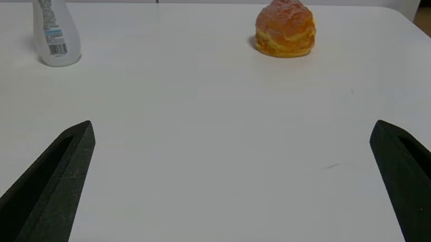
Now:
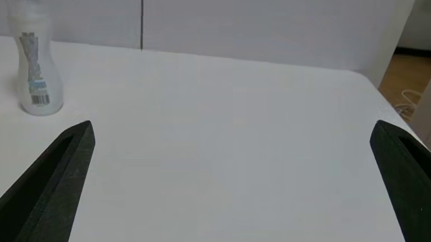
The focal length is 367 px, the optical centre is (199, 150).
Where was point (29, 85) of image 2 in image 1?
[45, 34]
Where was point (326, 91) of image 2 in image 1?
[353, 26]
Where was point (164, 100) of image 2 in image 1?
[182, 45]
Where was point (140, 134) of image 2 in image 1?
[160, 76]
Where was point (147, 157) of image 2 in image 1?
[168, 95]
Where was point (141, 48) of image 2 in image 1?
[155, 2]
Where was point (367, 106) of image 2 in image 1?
[399, 37]
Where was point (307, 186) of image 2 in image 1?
[337, 112]
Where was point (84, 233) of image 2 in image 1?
[108, 164]
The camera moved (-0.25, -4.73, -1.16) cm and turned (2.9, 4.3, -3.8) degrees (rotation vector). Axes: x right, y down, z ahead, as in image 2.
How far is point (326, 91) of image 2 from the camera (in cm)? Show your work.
In image 1: (353, 26)
Lens distortion: small
Corrected for the turn = (353, 26) rotated by (-2.9, -4.3, 3.8) degrees = (326, 59)
Disparity in y = 59 - 91 = -32 px
Pixels from centre = 59 - 150 = -91 px
Depth = (focal length * move down - pixels from centre * move ahead) / disparity = (367 * (-4.73) - (-91) * (-1.16)) / (-32) = (-1735.91 - 105.56) / (-32) = -1841.47 / (-32) = 57.5 cm
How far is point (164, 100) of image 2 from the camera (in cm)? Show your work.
In image 1: (182, 45)
Lens distortion: small
Corrected for the turn = (182, 45) rotated by (-2.9, -4.3, 3.8) degrees = (161, 63)
Disparity in y = 63 - 100 = -37 px
Pixels from centre = 63 - 150 = -87 px
Depth = (focal length * move down - pixels from centre * move ahead) / disparity = (367 * (-4.73) - (-87) * (-1.16)) / (-37) = (-1735.91 - 100.92) / (-37) = -1836.83 / (-37) = 49.6 cm
